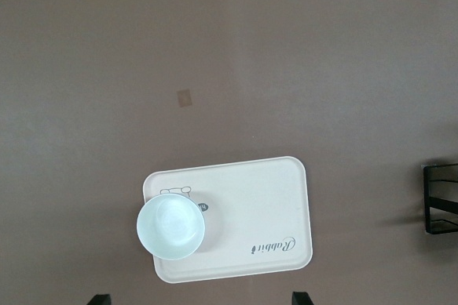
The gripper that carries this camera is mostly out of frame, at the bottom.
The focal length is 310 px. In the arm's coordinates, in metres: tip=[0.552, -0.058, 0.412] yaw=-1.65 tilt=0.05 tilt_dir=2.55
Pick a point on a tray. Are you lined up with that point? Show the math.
Tray: at (267, 204)
Where the gripper would land: (222, 187)
Offset right in the image ~ 0.085 m
Offset up in the image ~ -0.033 m
Image right, in the arm's axes = (cos(yaw), sin(yaw)) = (cos(-1.65), sin(-1.65)) = (-0.079, -0.997)
Image up, in the arm's axes = (-sin(yaw), cos(yaw)) = (0.997, -0.079)
Move = offset right * image right + offset up * image up = 0.085 * (-0.079, -0.997) + (-0.033) * (0.997, -0.079) = (-0.040, -0.082) m
Goal = tip + move = (0.552, -0.058) + (-0.040, -0.082) = (0.512, -0.140) m
Length of the move = sqrt((-0.040)**2 + (-0.082)**2) = 0.091 m
Lined up (within 0.02 m)? 0.091 >= 0.02, so no
